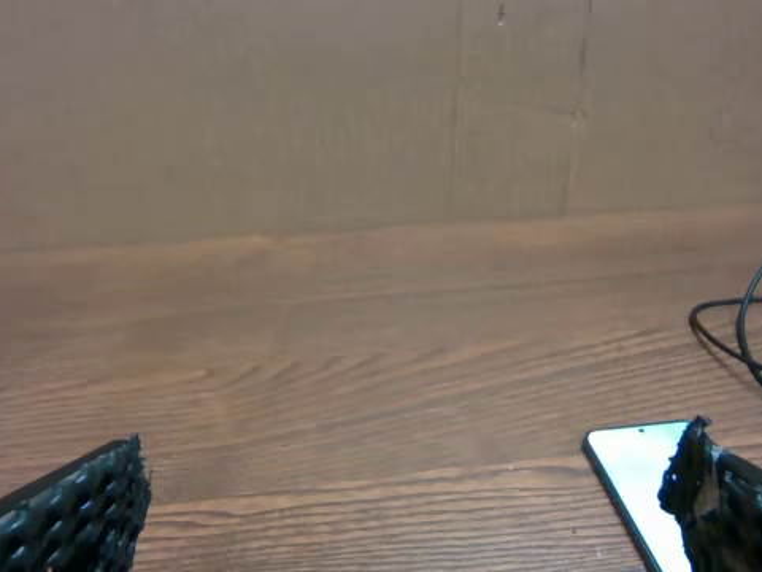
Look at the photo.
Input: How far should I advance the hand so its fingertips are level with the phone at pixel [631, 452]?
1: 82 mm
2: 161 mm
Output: 2: 161 mm
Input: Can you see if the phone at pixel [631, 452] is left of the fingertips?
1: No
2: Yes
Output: 1: No
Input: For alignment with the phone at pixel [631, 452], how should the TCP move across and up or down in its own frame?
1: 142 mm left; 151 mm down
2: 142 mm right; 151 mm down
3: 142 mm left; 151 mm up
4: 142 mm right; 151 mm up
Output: 2: 142 mm right; 151 mm down
